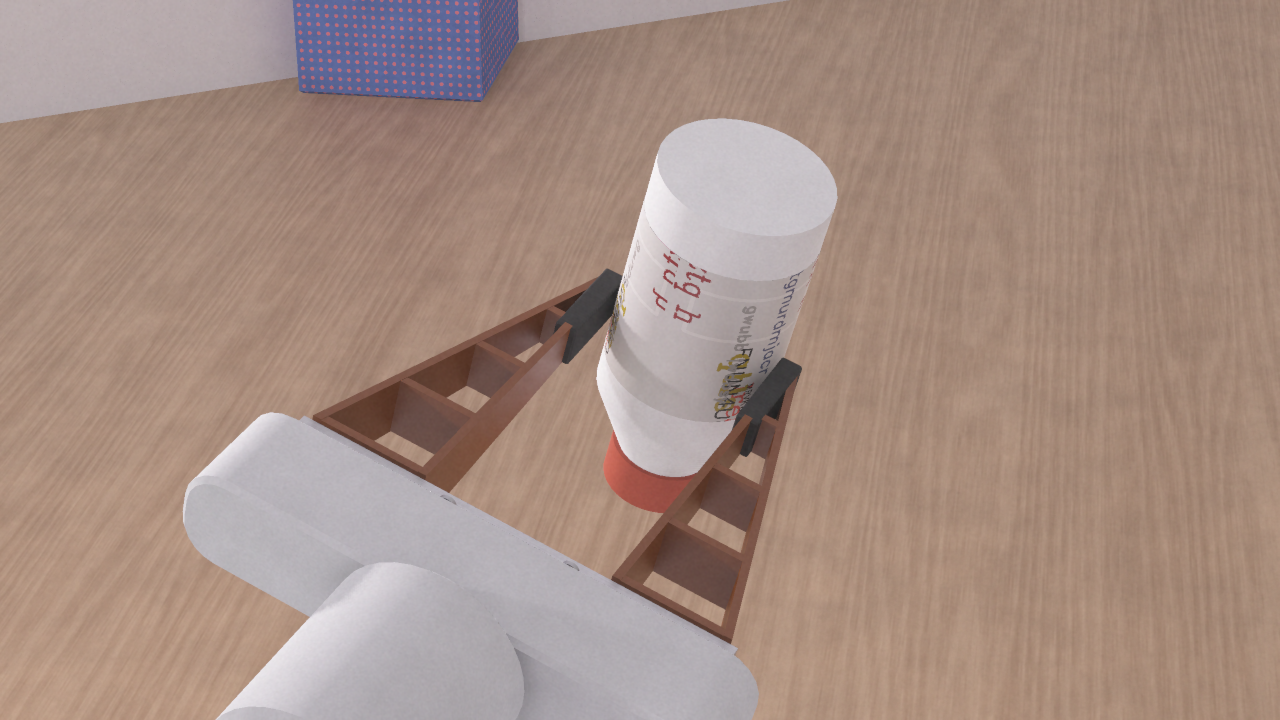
Operator: Looking at this photo, what's the depth of the spot at (662, 582)? Roughly is fine.
Robot: about 2.2 meters
Operator: Estimate the distance between the camera and the bottle near (707, 297). Roughly is fine.
Robot: about 0.7 meters
Operator: Is distance camera to the spot at (779, 280) smaller than 0.38 meters?
Robot: no
Operator: Which lies at the greater depth: the spot at (1116, 661) or the spot at (320, 694)?
Robot: the spot at (1116, 661)
Operator: What distance is the spot at (304, 641) from the camera at? Roughly is fine.
Robot: about 0.6 meters
Operator: What's the z-distance of the spot at (165, 16) from the camera? Roughly is fine.
Robot: about 3.2 meters
Operator: Estimate the camera's range to the spot at (867, 578). Roughly is fine.
Robot: about 2.2 meters
